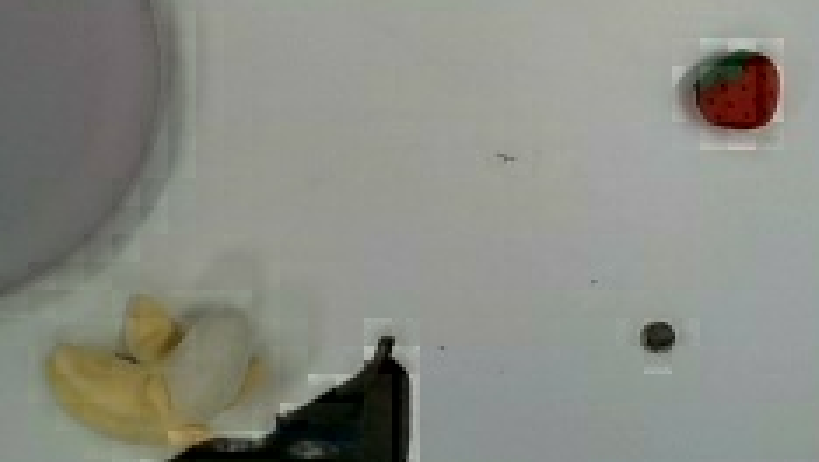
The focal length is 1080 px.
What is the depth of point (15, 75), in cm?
48.2
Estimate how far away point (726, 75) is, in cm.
51.0
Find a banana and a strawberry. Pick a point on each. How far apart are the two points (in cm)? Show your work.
Banana: pixel (152, 372), depth: about 49.5 cm
Strawberry: pixel (740, 89), depth: about 50.8 cm
Offset across the image: about 30.2 cm
Depth offset = 50.8 - 49.5 = 1.3 cm
Total distance = sqrt(offset across the image^2 + depth offset^2) = sqrt(30.2^2 + 1.3^2) = 30.2 cm
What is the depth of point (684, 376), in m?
0.533
